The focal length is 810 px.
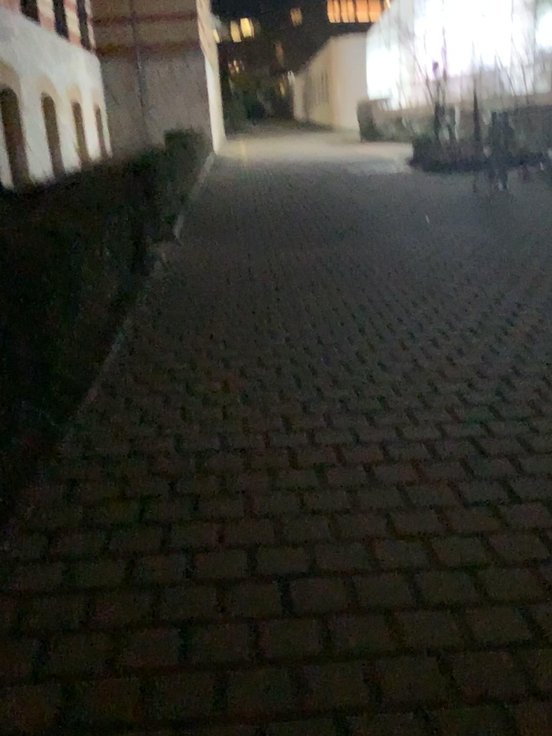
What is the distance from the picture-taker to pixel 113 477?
329 centimetres

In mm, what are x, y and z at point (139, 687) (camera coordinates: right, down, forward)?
(-355, 832, 2078)

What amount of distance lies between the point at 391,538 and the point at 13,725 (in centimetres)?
132

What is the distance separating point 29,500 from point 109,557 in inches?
22.8

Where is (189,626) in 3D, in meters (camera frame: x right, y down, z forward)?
(-0.25, 0.75, 2.32)

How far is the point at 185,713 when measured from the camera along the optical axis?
1.98m

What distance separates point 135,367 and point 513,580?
9.27 ft

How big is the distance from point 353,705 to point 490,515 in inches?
42.7

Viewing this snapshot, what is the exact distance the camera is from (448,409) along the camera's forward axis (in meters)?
3.85

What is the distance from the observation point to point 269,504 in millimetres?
3011

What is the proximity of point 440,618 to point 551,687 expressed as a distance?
1.23 feet

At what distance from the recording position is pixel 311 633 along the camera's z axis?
2.26 metres

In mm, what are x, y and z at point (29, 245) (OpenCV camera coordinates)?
(-1247, -619, 4120)

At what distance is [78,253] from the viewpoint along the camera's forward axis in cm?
492

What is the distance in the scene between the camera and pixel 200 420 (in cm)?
387

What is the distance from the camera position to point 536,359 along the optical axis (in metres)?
4.47

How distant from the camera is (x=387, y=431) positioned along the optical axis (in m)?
3.62
